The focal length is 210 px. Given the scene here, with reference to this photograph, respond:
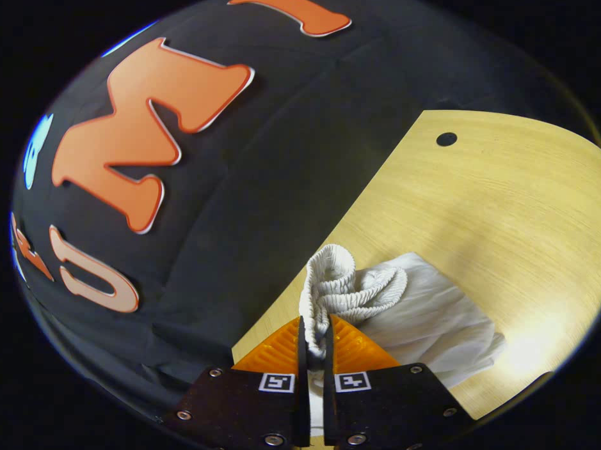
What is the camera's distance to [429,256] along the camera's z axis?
19.8 centimetres

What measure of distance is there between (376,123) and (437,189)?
10.37 inches

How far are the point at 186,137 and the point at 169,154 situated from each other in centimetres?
4.6

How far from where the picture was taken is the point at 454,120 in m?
0.27

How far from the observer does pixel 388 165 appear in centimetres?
35.7

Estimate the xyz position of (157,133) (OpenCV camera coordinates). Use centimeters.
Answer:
(-25.4, -18.5, 26.0)

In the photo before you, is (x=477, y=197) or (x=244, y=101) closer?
(x=477, y=197)

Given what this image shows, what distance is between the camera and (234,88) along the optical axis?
10.75 inches

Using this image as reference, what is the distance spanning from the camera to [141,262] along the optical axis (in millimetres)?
378

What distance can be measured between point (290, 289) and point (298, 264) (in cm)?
6.8

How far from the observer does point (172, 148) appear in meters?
0.29

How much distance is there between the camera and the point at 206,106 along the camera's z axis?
273 millimetres

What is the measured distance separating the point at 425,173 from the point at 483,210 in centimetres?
12.8

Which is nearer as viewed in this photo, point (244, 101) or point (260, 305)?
point (244, 101)

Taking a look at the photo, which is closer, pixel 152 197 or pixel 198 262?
pixel 152 197

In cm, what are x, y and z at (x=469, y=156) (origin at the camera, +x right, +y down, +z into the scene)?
(25.3, -12.2, 21.4)

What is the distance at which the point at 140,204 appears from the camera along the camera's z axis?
314 millimetres
